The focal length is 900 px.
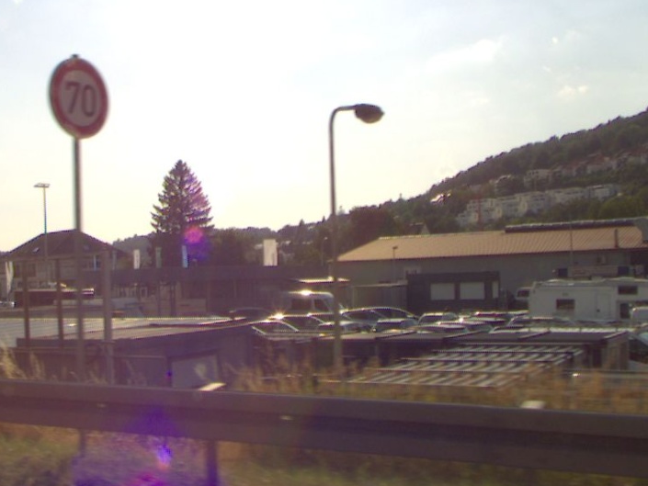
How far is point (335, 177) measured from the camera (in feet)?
40.7

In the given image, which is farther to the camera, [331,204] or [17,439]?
[331,204]

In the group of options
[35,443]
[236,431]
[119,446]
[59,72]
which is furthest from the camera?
[119,446]

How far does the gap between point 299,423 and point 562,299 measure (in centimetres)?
3763

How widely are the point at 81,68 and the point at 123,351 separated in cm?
771

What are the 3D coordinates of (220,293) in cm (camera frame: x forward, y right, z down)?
(5961, -702, 320)

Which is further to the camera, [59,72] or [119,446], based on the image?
[119,446]

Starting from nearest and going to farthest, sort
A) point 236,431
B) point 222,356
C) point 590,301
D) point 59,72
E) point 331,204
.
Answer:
point 236,431 < point 59,72 < point 331,204 < point 222,356 < point 590,301

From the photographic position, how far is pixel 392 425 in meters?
5.10

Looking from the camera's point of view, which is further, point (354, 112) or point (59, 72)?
point (354, 112)

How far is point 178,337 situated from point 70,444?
7.45m

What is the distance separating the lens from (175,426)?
5.55 m

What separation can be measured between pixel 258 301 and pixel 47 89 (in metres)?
52.5

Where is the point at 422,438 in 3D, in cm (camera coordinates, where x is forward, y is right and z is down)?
(506, 52, 103)

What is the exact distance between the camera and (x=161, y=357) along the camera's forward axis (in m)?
14.9

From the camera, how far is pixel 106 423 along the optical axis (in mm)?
5741

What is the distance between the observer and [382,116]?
13463 millimetres

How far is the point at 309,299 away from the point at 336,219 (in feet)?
150

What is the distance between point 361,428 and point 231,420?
0.84 meters

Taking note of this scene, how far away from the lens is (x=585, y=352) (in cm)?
1591

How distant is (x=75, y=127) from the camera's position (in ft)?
22.5

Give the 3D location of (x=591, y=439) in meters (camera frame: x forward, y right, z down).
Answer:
(4.76, 1.30, 0.95)

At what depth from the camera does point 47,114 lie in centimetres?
679
